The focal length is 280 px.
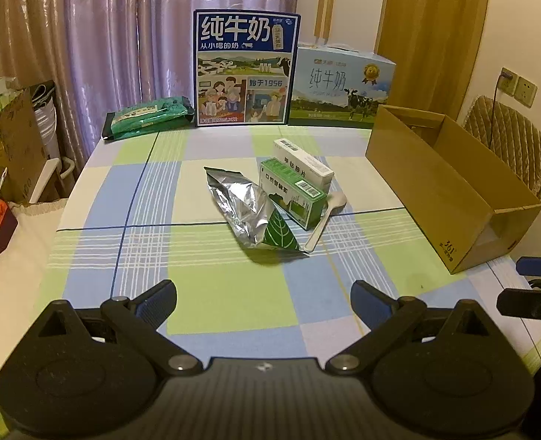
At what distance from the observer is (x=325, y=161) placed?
553 mm

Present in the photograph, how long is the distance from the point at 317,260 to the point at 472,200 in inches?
9.36

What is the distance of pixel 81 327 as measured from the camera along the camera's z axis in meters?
0.064

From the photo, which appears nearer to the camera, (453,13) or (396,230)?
(396,230)

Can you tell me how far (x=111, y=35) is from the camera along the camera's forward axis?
39.80 inches

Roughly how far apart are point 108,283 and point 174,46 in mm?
1353

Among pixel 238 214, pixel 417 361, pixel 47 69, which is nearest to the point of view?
pixel 417 361

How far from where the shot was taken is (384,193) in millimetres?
495

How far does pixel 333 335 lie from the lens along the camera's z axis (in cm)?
28.6

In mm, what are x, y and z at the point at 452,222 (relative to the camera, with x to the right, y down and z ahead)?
(273, 5, 352)

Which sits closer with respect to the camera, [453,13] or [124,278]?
[124,278]

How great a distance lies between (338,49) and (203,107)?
0.363 m

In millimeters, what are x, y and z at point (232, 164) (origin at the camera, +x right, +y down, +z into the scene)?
(-72, -104, 512)

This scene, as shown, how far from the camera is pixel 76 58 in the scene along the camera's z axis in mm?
1014

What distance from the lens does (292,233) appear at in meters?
0.381

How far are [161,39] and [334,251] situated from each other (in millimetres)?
1375

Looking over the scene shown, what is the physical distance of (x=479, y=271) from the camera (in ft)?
1.200

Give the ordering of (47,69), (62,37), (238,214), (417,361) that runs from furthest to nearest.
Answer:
(47,69) > (62,37) > (238,214) > (417,361)

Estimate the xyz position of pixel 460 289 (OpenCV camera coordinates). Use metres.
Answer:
(0.289, 0.106, 0.339)

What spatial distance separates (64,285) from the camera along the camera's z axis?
28.3 centimetres

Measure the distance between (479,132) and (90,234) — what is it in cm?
117.0

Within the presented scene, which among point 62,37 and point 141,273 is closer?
point 141,273

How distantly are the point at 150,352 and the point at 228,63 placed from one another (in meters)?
0.591
